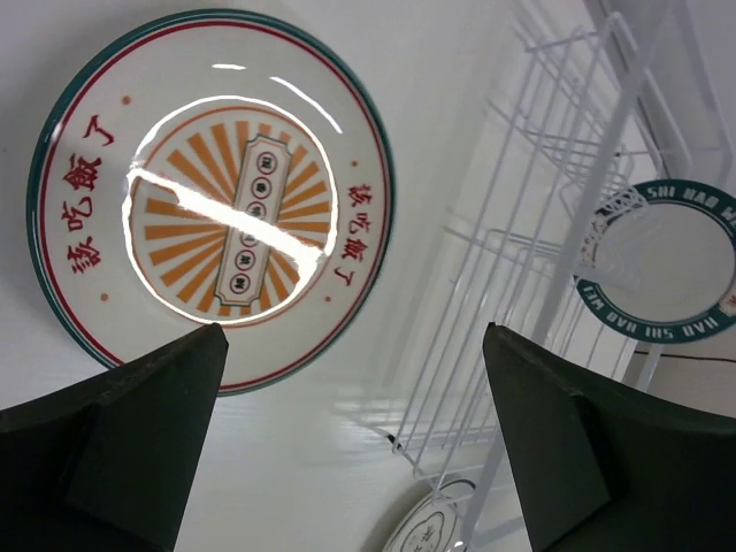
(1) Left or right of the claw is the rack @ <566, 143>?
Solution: Right.
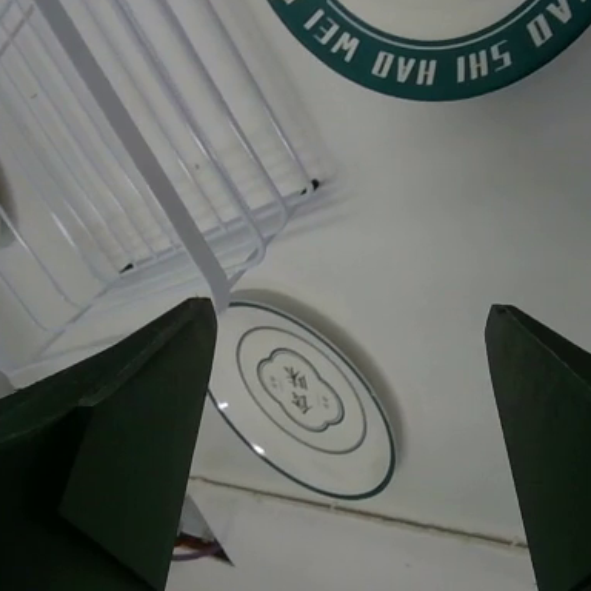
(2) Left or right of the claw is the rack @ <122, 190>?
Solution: Left.
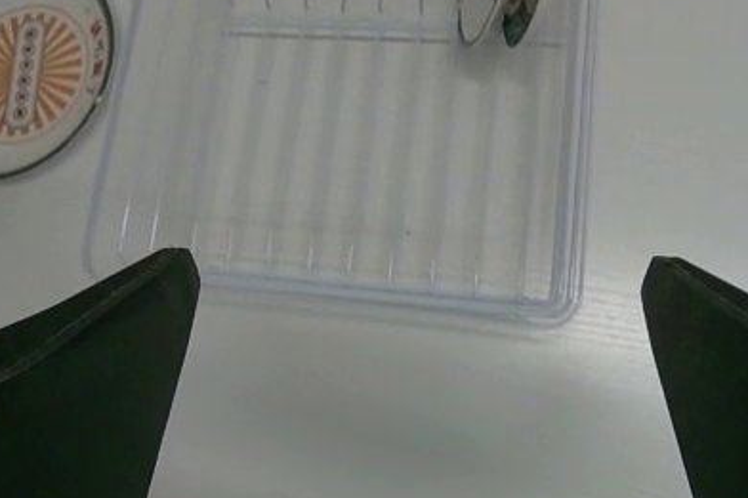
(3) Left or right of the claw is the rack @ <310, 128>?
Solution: Left.
